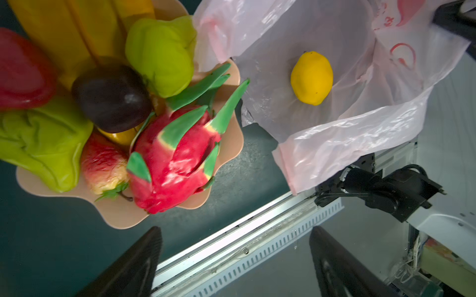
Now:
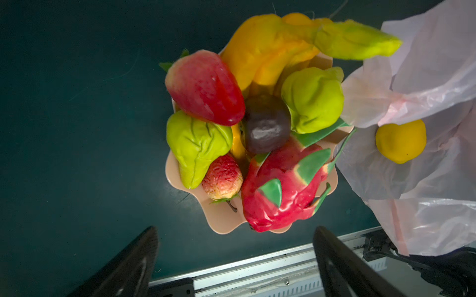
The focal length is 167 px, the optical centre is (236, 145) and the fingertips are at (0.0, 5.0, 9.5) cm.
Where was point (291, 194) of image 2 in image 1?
[165, 164]
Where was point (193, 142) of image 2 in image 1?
[6, 138]
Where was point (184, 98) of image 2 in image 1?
out of view
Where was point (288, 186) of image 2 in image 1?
[159, 157]
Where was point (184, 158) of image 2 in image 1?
[17, 160]
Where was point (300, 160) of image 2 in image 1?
[166, 126]
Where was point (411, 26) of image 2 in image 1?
out of view
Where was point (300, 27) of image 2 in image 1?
out of view
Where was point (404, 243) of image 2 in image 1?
[292, 183]
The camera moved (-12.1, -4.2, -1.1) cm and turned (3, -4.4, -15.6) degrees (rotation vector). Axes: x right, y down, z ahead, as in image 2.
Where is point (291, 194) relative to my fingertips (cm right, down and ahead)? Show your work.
Same point in image 1: (165, 164)
Lens distortion: small
With the camera's turn undone = (165, 164) rotated by (-3, 4.4, 15.6) degrees = (176, 154)
Shift in x = 176 - 291 = -115 px
Pixels from centre = 176 - 236 = -60 px
Depth = (focal length * move right - pixels from centre * move ahead) / shift = (167 * (-12.1) - (-60) * (-1.1)) / (-115) = (-2020.7 - 66) / (-115) = -2086.7 / (-115) = 18.1 cm
Right of the camera: about 6.0 cm
Down from the camera: about 5.1 cm
Offset = (right, down, depth) - fingertips = (6.0, 5.1, 18.1) - (0.0, 5.0, 9.5) = (6.0, 0.1, 8.6) cm
If I closed now, would that point be between the fingertips? no
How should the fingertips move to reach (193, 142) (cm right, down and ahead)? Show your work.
Same point in image 1: (6, 138)
Lens distortion: small
With the camera's turn undone = (6, 138) rotated by (-3, 4.4, 15.6) degrees = (49, 93)
Shift in x = 49 - 193 = -144 px
Pixels from centre = 49 - 236 = -187 px
Depth = (focal length * move right - pixels from centre * move ahead) / shift = (167 * (-12.1) - (-187) * (-1.1)) / (-144) = (-2020.7 - 205.7) / (-144) = -2226.4 / (-144) = 15.5 cm
Right of the camera = (x - centre x) * depth / focal length = (193 - 236) * 15.5 / 167 = -4.0 cm
Down from the camera = (y - centre y) * depth / focal length = (142 - 145) * 15.5 / 167 = -0.3 cm
Offset = (right, down, depth) - fingertips = (-4.0, -0.3, 15.5) - (0.0, 5.0, 9.5) = (-4.0, -5.3, 6.0) cm
If I closed now, would that point be between the fingertips? no
